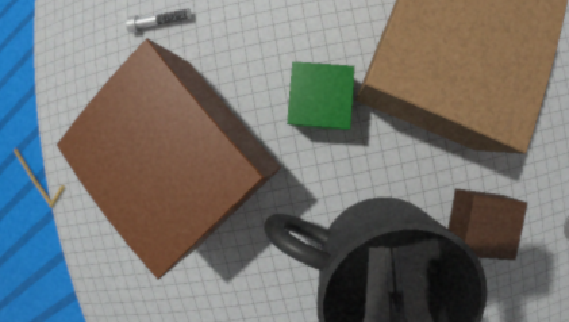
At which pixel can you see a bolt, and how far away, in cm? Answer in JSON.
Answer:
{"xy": [156, 19], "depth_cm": 24.4}

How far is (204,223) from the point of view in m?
0.187

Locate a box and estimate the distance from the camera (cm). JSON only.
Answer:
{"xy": [468, 45], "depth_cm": 16.0}

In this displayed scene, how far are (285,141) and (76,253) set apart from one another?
196 millimetres

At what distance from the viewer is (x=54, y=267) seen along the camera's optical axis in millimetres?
279

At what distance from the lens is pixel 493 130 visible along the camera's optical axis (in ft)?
0.527

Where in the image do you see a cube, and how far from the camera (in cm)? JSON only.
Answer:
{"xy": [320, 95], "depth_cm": 20.8}

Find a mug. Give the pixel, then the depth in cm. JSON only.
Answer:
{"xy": [435, 260], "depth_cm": 23.6}

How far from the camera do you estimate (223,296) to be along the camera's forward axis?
0.259m

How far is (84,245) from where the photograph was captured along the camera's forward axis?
0.272 meters

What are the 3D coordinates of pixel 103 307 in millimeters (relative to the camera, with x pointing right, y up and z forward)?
(-152, -120, 273)

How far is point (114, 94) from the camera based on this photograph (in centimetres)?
19.0

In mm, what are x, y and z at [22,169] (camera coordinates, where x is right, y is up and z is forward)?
(-231, -13, 279)

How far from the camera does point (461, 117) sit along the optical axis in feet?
0.532

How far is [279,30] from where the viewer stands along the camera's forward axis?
24.4 centimetres
